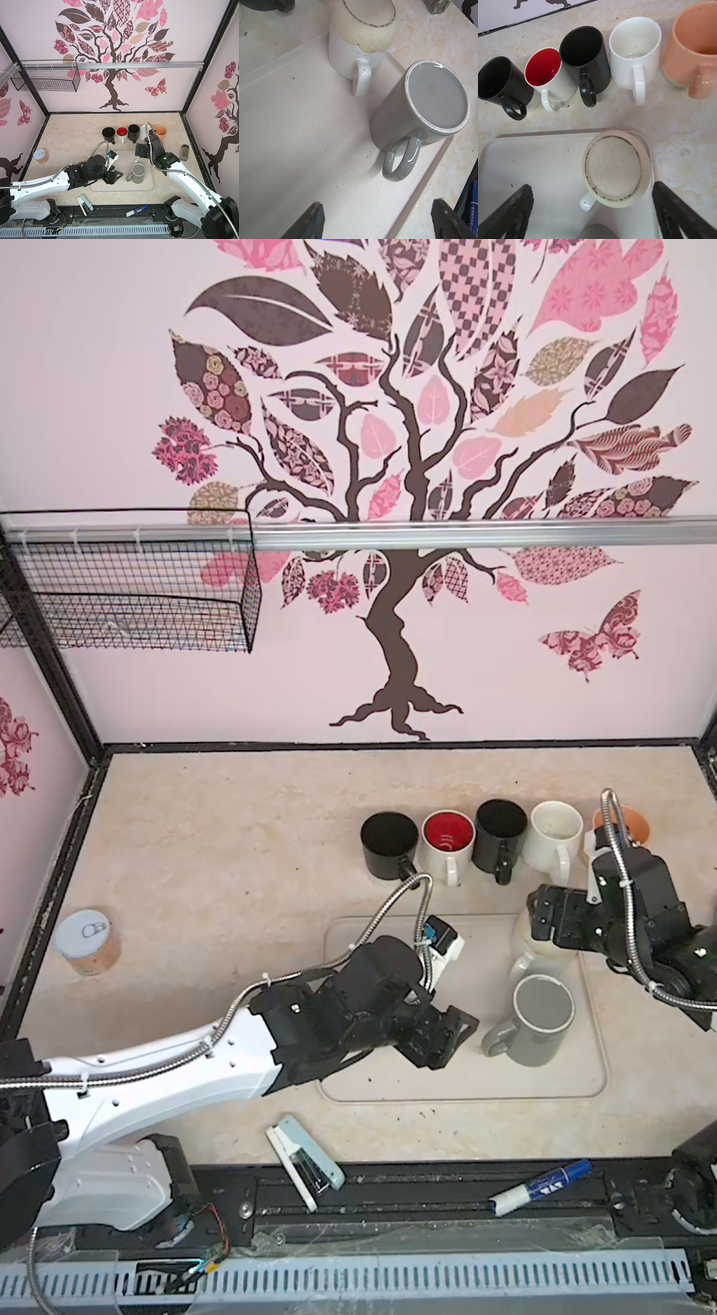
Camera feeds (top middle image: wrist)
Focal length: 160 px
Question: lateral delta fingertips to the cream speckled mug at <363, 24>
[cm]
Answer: left by 1.3

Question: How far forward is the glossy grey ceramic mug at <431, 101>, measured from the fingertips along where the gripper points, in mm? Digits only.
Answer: 82

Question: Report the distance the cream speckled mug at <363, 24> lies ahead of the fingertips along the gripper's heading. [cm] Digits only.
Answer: 14.6

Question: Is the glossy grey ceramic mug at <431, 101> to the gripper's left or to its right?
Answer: right

